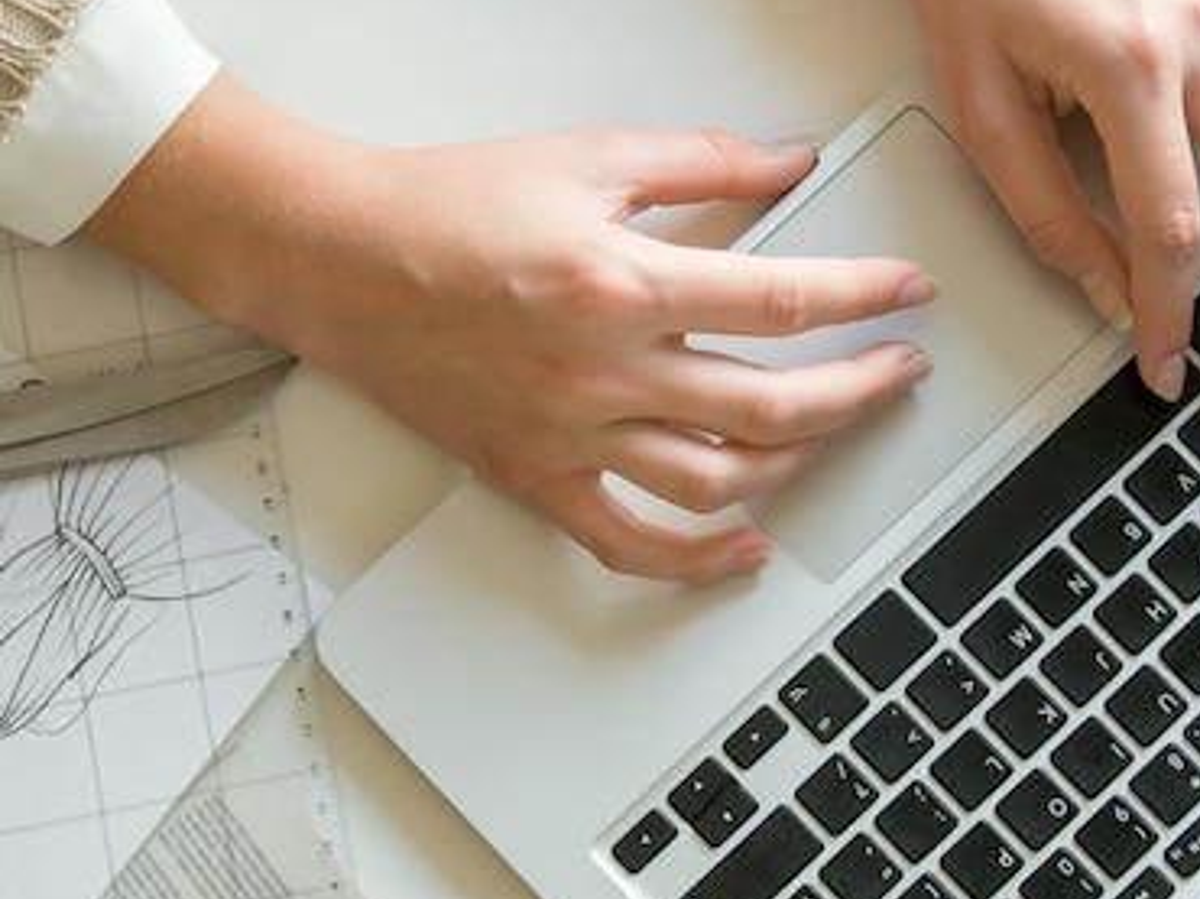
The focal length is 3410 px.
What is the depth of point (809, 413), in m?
0.890
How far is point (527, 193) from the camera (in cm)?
90.7
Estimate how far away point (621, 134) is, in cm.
91.4
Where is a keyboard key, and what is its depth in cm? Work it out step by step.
Pixel: (1039, 494)
Opposite edges: (925, 602), (1191, 368)
Apparent size = sqrt((1191 - 925)^2 + (602 - 368)^2) = 354 px
Actual size: about 9.3 cm
Depth = focal length * actual size / apparent size = 3410 * 9.3 / 354 = 89.6 cm
